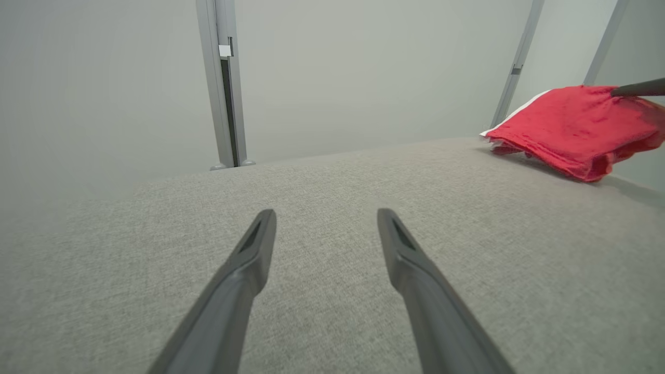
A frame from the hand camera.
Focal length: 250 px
Query: Where along the depth axis is the garment at <566, 124>, counting from the camera (meters)? Reply in plain English.
Result: 0.325 m from the camera.
Query: How far off is point <374, 205> from whoever took this picture (meters)? Reply in plain English.
Result: It's about 0.216 m away.
Query: I wonder if point <319, 150> is further away from the camera than the metal post at <224, 83>.
Result: Yes.
Query: 0.3 m — is point <137, 249> closer than that to the camera?
Result: Yes.
Query: what depth is point <418, 86> at
Give it in meters. Reply in plain English.
Result: Roughly 0.771 m from the viewpoint.
Query: Where along the depth axis is point <199, 78>, counting from the camera (meters)? Reply in plain English.
Result: Looks like 0.508 m.
